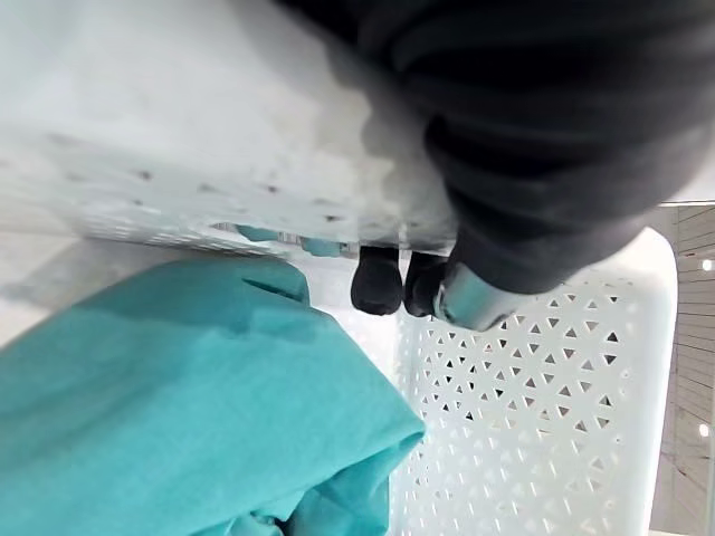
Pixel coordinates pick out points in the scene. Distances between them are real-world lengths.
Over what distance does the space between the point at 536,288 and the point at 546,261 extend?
1.4cm

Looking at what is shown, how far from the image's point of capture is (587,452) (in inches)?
6.54

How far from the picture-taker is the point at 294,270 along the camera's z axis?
16.8 centimetres

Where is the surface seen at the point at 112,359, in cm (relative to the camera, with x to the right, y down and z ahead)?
(-9.2, 2.9, 12.2)

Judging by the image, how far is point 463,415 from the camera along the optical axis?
0.736 ft

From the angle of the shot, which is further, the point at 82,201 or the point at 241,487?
the point at 241,487

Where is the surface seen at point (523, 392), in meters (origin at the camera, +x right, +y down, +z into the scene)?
(0.090, 0.065, 0.193)

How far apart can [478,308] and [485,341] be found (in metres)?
0.137

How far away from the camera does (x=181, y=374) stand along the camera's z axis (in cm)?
12.3

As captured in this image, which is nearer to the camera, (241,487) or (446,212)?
(446,212)

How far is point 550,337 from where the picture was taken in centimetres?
18.0

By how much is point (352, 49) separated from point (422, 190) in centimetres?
2.7

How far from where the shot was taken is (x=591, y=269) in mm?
147

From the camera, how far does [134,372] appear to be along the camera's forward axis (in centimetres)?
12.1

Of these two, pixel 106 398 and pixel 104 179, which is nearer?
pixel 104 179

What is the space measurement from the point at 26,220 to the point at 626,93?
149 millimetres

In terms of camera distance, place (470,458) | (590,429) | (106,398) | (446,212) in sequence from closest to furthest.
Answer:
(446,212) → (106,398) → (590,429) → (470,458)

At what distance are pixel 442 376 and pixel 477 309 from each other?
0.550ft

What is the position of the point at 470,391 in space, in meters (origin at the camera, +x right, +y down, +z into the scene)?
(0.068, 0.074, 0.220)

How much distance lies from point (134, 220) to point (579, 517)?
0.231 meters

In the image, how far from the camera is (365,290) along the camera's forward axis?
0.130 meters

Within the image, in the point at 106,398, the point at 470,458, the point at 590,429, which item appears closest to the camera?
the point at 106,398

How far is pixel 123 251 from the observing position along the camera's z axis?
14.5 centimetres
